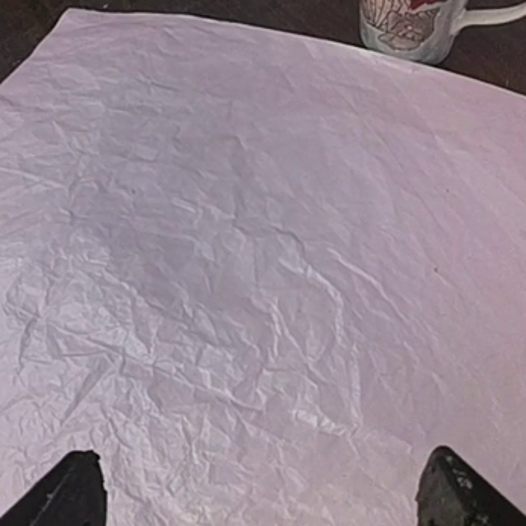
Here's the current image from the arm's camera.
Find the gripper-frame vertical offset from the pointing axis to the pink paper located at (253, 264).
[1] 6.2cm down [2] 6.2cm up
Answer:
[1] 6.2cm down
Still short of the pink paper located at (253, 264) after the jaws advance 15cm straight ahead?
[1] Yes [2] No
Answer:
[1] Yes
